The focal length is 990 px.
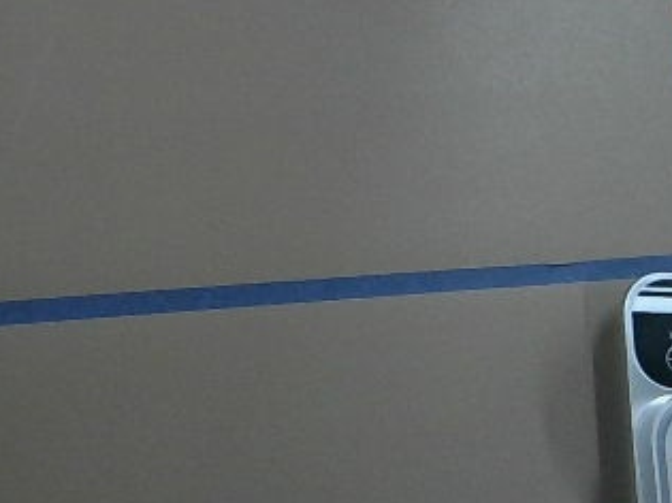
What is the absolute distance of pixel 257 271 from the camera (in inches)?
17.22

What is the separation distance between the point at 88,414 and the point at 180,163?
113 millimetres

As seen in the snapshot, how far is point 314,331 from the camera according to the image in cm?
43.5

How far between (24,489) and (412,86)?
0.241 meters

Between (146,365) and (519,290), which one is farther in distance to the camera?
(519,290)

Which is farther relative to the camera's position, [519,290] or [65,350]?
[519,290]

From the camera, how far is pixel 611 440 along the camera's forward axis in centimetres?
44.3

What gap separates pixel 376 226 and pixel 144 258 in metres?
0.103

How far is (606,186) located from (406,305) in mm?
116

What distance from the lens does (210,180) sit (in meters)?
0.443

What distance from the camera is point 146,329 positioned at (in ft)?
1.395

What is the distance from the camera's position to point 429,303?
44.5 centimetres

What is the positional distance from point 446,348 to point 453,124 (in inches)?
4.17

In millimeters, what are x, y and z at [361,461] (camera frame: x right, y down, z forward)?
(11, 88, 426)

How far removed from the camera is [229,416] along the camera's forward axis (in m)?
0.422

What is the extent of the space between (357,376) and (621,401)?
0.121 m

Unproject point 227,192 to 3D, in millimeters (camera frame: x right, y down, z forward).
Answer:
(-48, -26, 443)

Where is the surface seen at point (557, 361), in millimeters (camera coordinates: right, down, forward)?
(100, 49, 448)

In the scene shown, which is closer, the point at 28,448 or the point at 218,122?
the point at 28,448

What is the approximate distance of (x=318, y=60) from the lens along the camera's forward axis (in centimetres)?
46.3

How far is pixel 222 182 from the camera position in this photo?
0.443 m
